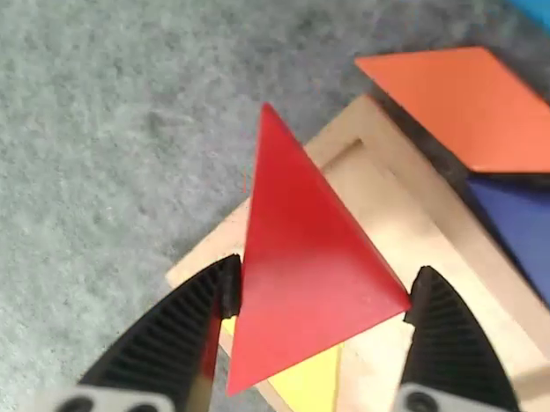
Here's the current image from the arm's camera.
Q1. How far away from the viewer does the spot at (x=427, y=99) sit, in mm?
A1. around 113 millimetres

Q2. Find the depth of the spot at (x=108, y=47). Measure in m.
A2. around 0.167 metres

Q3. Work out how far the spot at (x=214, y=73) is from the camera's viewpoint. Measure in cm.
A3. around 15.0 centimetres

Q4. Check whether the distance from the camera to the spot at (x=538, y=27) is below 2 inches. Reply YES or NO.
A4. NO

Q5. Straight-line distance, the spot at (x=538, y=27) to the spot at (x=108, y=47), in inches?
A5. around 6.0 inches

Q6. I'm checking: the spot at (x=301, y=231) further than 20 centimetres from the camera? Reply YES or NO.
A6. NO

